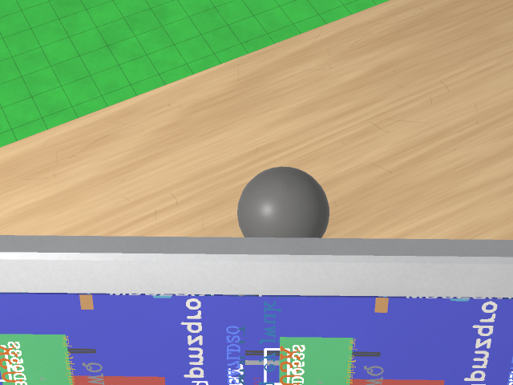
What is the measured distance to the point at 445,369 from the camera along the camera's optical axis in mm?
182

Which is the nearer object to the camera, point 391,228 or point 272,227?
point 272,227

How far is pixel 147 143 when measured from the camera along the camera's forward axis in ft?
1.41

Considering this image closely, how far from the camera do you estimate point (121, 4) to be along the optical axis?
1.73m

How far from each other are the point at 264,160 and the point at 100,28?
1342 mm

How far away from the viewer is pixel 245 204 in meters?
0.37

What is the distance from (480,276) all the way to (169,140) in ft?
0.91

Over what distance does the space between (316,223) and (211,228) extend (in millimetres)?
57

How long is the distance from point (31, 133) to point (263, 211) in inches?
49.19

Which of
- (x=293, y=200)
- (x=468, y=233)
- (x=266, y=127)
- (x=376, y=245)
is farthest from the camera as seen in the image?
(x=266, y=127)

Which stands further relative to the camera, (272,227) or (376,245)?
(272,227)

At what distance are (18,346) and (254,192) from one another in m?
0.19

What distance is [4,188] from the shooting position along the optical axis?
0.41m

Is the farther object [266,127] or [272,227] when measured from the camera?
[266,127]

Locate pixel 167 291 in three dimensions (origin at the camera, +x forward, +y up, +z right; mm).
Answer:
(174, -20, -18)

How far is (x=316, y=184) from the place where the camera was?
37.3 centimetres

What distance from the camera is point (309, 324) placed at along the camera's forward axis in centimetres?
17.7

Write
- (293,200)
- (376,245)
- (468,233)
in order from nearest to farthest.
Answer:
(376,245), (293,200), (468,233)

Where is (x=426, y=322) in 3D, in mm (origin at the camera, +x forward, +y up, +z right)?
(176, -26, 34)

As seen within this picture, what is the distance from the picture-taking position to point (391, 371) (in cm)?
18.3

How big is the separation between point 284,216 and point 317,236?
1.9cm

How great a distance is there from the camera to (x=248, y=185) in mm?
374

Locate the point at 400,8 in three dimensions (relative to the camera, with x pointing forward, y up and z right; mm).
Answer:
(483, 101, 79)
